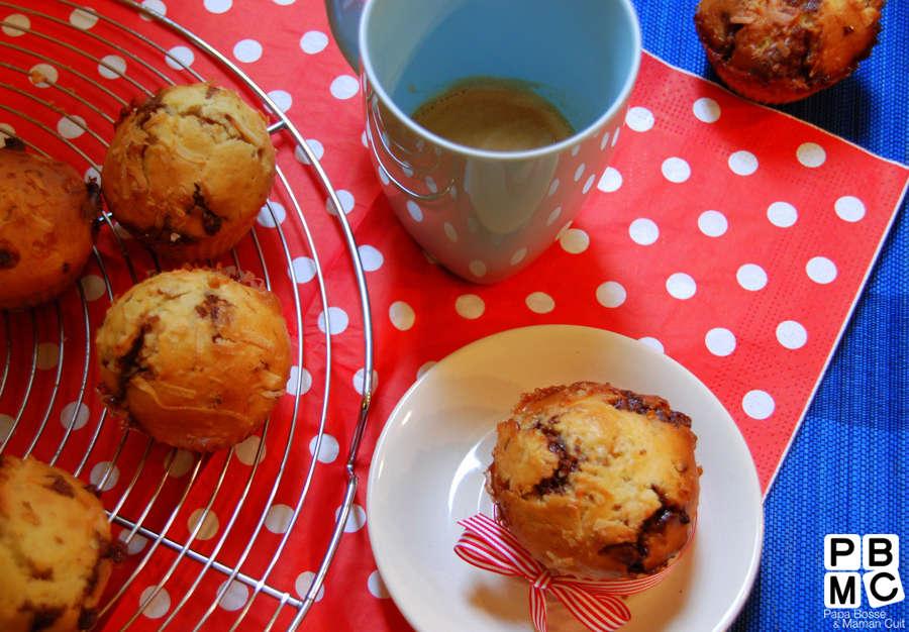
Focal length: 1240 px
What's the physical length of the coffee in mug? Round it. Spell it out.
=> two inches
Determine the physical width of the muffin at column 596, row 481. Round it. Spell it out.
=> three inches
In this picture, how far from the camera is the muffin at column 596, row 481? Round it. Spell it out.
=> fifteen inches
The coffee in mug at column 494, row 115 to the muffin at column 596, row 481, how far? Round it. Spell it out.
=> six inches
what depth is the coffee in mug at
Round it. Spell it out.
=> eighteen inches
